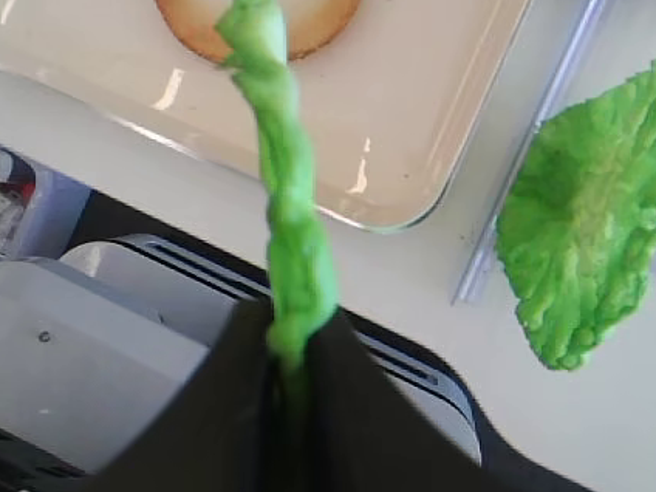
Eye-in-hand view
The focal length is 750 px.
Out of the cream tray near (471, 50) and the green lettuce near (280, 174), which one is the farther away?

The cream tray.

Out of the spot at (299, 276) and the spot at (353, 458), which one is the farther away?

The spot at (299, 276).

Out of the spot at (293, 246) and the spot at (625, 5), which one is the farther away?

The spot at (625, 5).

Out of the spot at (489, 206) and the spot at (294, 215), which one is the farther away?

The spot at (489, 206).

